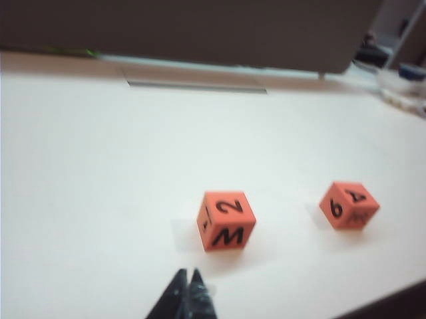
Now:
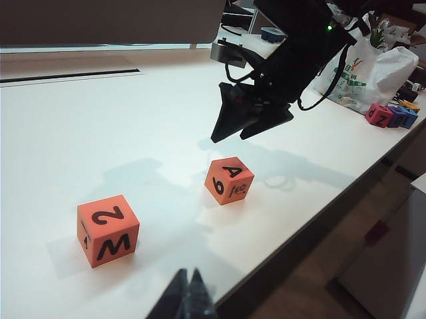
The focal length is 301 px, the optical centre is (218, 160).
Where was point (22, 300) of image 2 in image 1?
[146, 261]
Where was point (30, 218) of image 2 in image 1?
[162, 196]
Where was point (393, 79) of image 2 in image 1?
out of view
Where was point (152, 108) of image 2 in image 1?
[274, 125]
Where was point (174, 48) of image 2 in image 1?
[301, 75]
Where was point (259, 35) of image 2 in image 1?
[396, 71]
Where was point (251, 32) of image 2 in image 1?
[387, 67]
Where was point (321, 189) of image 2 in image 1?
out of view
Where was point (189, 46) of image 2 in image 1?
[317, 77]
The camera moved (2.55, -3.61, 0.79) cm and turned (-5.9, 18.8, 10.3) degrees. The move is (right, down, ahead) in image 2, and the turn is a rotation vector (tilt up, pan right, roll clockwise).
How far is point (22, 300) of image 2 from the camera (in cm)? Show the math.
Same point in image 1: (146, 261)
Lens distortion: small
With the camera's turn undone = (146, 261) rotated by (5.9, -18.8, -10.3) degrees = (53, 260)
Disparity in y = 260 − 300 = -40 px
Pixels from centre = 260 − 160 = 100 px
Depth = (focal length × move down − pixels from centre × move ahead) / disparity = (301 × (-3.61) − 100 × 0.79) / (-40) = (-1086.61 − 79) / (-40) = -1165.61 / (-40) = 29.1 cm
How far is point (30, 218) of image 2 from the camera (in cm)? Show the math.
Same point in image 1: (162, 196)
Lens distortion: small
With the camera's turn undone = (162, 196) rotated by (5.9, -18.8, -10.3) degrees = (56, 187)
Disparity in y = 187 − 218 = -31 px
Pixels from centre = 187 − 160 = 27 px
Depth = (focal length × move down − pixels from centre × move ahead) / disparity = (301 × (-3.61) − 27 × 0.79) / (-31) = (-1086.61 − 21.33) / (-31) = -1107.94 / (-31) = 35.7 cm
